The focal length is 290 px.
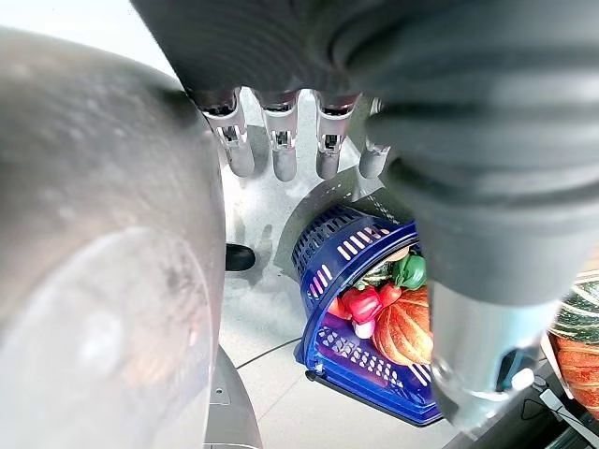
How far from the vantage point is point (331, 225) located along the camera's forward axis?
1.957ft

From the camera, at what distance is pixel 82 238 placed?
9.2 cm

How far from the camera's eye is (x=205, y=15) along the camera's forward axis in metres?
0.057

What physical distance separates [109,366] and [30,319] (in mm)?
27

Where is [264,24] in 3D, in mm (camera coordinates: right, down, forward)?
(-8, -42, 56)

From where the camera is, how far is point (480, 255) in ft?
0.209

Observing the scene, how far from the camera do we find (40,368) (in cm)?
7.9

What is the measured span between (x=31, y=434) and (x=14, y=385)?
1.4cm

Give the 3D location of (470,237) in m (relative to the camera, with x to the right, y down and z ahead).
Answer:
(0.035, -0.001, 0.062)

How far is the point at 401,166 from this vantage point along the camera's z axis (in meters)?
0.066

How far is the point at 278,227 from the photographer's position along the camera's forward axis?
763mm

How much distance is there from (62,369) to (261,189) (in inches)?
25.45

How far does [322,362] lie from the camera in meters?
0.503

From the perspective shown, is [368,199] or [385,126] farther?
[368,199]

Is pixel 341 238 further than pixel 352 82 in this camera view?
Yes

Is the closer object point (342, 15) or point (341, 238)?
point (342, 15)

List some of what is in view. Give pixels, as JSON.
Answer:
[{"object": "basket", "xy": [330, 262]}]
